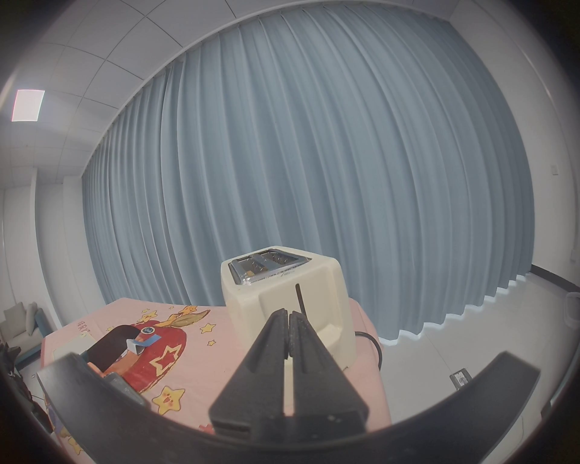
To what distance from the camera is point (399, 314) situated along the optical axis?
82.3 cm

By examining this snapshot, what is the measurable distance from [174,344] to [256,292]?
1.084 ft

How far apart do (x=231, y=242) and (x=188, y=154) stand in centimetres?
70.5

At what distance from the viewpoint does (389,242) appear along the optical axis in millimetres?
790

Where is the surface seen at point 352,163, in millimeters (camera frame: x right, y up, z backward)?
(343, 365, -777)

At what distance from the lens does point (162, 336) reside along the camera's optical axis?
278 mm

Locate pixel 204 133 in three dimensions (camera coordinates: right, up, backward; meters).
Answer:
(-0.565, 0.646, -0.859)

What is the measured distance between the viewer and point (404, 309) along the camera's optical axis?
83.1 centimetres

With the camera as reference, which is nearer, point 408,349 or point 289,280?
point 289,280

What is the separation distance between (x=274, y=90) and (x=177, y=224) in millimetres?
1117

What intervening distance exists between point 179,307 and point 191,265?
25.22 inches

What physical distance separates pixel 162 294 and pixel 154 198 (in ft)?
2.738

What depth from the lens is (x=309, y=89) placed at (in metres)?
0.743

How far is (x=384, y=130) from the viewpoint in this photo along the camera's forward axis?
0.696 meters

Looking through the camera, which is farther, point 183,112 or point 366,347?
point 183,112

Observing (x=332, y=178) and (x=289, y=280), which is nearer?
(x=289, y=280)

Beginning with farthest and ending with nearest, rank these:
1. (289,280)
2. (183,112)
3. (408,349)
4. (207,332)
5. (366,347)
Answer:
(183,112) > (408,349) > (207,332) > (366,347) > (289,280)

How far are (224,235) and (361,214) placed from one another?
2.657ft

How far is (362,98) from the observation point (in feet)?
2.208

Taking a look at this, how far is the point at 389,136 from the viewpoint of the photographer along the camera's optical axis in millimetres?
696

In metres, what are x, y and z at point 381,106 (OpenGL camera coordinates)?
(0.523, 0.713, -0.666)

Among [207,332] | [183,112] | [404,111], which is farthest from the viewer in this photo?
[183,112]

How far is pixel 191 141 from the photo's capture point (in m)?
0.909
